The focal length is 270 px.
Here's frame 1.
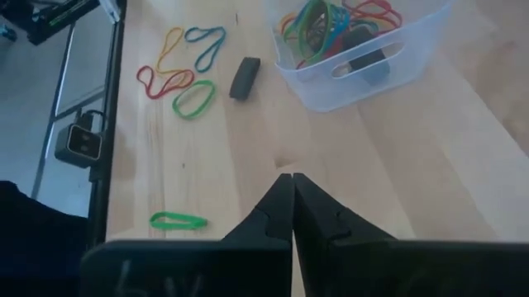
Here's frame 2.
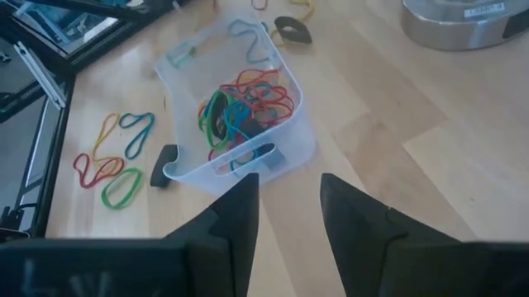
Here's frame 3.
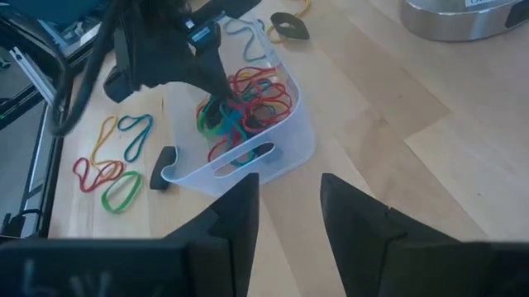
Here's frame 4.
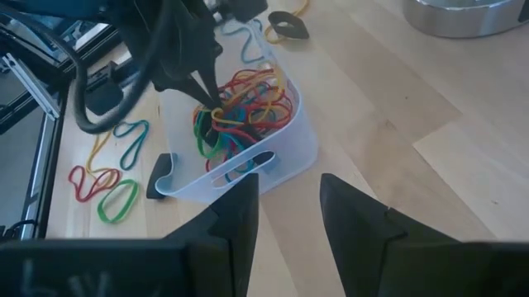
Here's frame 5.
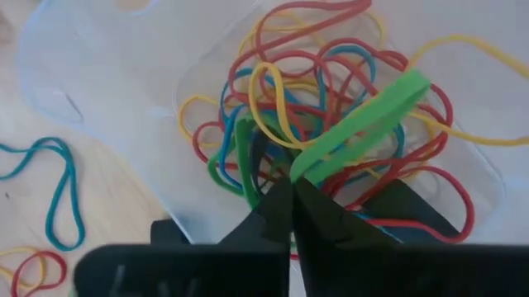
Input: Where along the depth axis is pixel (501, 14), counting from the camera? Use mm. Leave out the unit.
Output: 132
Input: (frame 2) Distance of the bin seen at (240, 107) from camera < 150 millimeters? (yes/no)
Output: No.
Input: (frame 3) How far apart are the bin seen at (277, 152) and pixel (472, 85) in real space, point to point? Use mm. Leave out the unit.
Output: 182
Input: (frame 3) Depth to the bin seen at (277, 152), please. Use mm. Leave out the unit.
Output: 238
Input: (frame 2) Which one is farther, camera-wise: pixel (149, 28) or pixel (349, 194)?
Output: pixel (149, 28)
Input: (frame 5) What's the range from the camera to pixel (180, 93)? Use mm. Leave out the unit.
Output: 168
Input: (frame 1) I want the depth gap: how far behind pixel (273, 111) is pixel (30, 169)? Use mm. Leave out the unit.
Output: 1803
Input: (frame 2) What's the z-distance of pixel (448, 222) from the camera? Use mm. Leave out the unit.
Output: 198
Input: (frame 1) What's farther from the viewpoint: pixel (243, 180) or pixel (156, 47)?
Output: pixel (156, 47)
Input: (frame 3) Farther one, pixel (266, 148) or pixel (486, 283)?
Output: pixel (266, 148)
